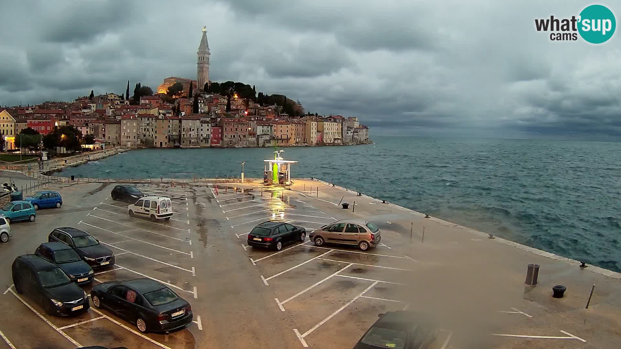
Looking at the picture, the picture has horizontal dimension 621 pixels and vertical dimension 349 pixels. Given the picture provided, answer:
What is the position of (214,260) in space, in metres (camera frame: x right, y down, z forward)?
(-3.32, 2.97, 15.28)

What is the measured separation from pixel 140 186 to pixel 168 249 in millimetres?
22476

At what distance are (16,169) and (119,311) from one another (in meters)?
53.9

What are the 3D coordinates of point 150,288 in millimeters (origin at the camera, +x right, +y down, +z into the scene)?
(-3613, 2578, 9984)

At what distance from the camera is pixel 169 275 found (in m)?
13.5

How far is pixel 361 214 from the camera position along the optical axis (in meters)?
25.3

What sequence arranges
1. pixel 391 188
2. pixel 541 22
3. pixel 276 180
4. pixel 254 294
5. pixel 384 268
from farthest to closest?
1. pixel 391 188
2. pixel 276 180
3. pixel 541 22
4. pixel 384 268
5. pixel 254 294

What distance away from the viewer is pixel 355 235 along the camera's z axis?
16.8 m

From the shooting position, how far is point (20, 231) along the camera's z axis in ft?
61.9

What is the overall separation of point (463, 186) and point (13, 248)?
5672cm

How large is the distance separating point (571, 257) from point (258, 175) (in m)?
52.8

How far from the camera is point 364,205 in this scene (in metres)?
28.5

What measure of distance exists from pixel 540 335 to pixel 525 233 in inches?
1028

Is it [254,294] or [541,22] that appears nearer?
[254,294]

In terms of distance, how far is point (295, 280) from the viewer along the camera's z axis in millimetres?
13258

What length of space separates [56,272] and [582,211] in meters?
47.6

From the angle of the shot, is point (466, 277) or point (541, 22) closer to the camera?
point (466, 277)

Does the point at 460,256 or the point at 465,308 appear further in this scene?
the point at 460,256

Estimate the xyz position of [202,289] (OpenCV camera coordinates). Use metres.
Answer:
(-3.00, 3.20, 12.36)

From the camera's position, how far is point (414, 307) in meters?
10.4

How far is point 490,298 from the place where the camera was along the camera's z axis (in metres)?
11.1

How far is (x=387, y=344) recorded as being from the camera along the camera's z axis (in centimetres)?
776

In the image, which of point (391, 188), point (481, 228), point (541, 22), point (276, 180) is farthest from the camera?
point (391, 188)
